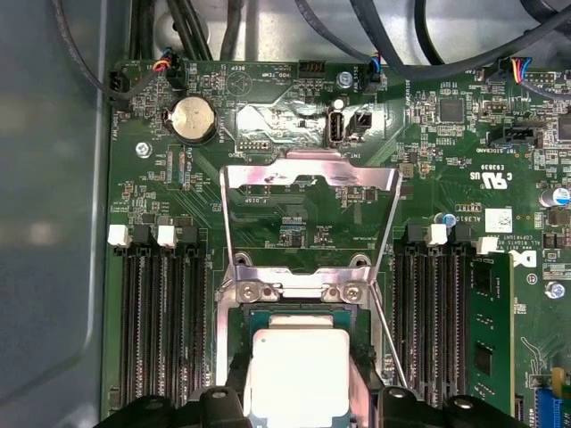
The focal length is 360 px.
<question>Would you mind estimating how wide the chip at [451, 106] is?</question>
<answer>1.1 cm.</answer>
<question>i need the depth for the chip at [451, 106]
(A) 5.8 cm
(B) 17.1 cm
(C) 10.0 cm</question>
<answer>B</answer>
